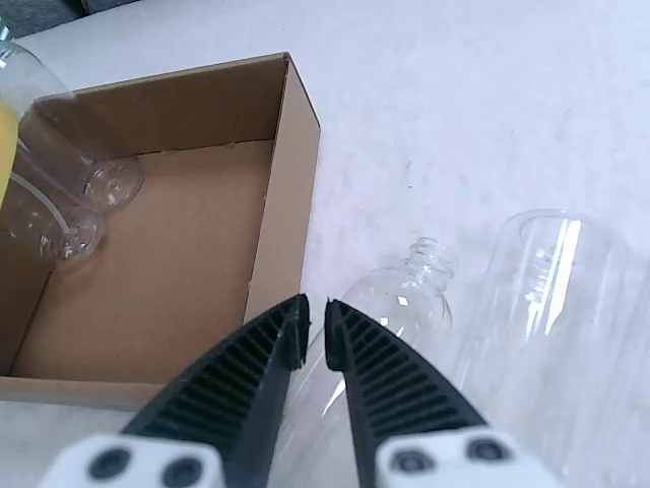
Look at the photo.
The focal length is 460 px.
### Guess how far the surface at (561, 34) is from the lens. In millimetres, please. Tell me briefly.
251mm from the camera.

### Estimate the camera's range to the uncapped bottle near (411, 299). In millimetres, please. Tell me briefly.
It's roughly 202mm from the lens.

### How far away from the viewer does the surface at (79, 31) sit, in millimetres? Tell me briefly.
Roughly 408mm.

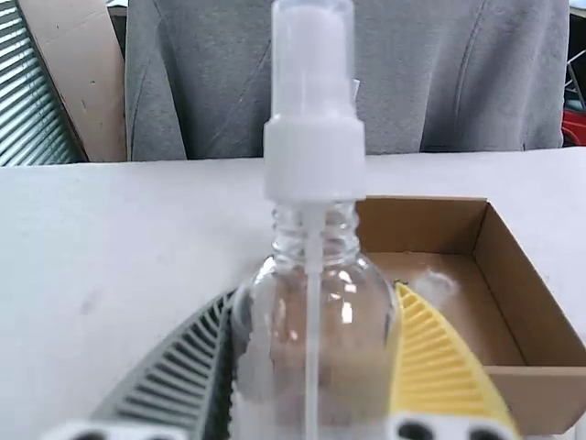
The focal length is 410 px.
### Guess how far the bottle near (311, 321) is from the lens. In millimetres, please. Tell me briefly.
95mm from the camera.

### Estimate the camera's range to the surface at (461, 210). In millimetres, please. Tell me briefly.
It's roughly 309mm from the lens.

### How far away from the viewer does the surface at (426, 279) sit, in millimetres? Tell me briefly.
Roughly 308mm.

